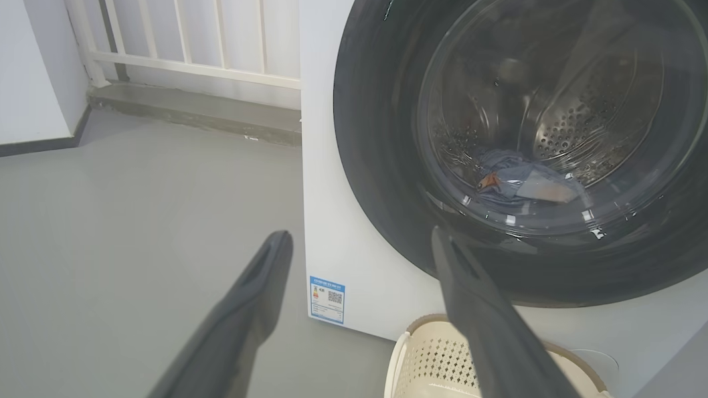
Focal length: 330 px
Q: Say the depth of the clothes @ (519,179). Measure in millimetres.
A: Its depth is about 426 millimetres.
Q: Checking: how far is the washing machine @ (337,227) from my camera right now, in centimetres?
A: The washing machine @ (337,227) sits about 47.7 centimetres away.
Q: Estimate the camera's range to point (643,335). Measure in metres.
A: Maybe 0.420 metres.
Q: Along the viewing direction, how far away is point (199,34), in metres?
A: It's roughly 1.057 metres from the lens.
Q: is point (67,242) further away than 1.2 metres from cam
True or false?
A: False
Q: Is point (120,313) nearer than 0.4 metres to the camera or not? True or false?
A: False
